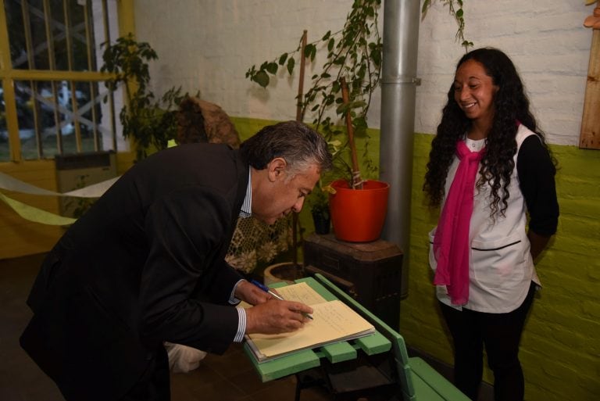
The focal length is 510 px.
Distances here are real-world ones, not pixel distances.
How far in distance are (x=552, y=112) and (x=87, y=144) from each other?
4.07 metres

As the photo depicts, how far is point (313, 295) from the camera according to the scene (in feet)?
5.20

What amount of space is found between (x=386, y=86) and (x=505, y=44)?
0.53 meters

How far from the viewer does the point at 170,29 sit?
172 inches

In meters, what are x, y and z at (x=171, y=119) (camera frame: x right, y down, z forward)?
(-1.02, -0.64, 4.08)

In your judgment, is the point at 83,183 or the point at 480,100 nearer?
the point at 480,100

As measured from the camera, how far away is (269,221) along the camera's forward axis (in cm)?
140

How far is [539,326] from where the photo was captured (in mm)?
2230

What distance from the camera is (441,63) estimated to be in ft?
7.84

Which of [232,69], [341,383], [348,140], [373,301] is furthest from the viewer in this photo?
[232,69]

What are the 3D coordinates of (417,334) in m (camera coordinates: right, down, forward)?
(0.63, 0.72, 2.75)

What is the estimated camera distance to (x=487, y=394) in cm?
240

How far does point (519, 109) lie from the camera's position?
1.80 m

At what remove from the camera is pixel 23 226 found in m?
4.41

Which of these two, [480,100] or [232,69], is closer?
[480,100]

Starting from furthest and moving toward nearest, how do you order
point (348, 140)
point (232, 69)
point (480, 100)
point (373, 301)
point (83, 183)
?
point (83, 183), point (232, 69), point (348, 140), point (373, 301), point (480, 100)

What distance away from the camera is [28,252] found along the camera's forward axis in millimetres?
4480

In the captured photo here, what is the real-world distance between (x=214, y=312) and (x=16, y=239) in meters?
3.86

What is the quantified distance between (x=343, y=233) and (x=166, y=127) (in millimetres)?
2254

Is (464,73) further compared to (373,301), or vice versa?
(373,301)

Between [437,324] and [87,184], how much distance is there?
333 cm

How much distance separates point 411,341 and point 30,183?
344 cm

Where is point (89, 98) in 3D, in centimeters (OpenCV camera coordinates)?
(-194, -94, 473)
